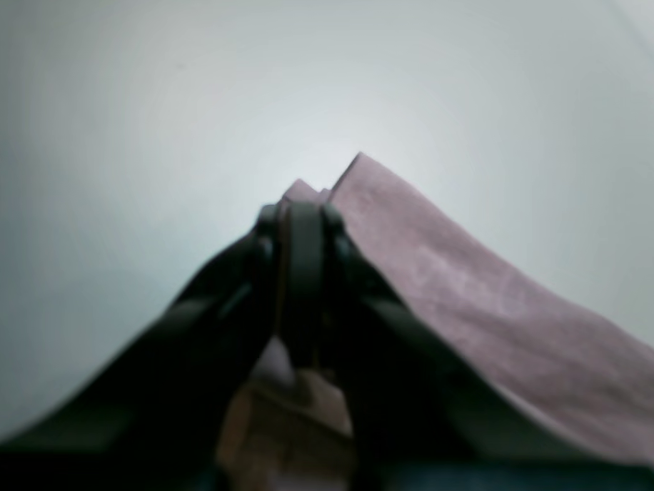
Of the surface at (541, 275) and the white table near (75, 136), the one nearer the lens is the white table near (75, 136).
The distance between the lens and the t-shirt near (488, 307) is 19.0 centimeters.
Of the surface at (270, 411) and the surface at (51, 52), the lower depth value goes to the surface at (270, 411).
Along the camera's viewing axis, the surface at (401, 237) is 18.9 centimeters out.
The surface at (143, 117) has a depth from the camera of 17.6 centimeters.
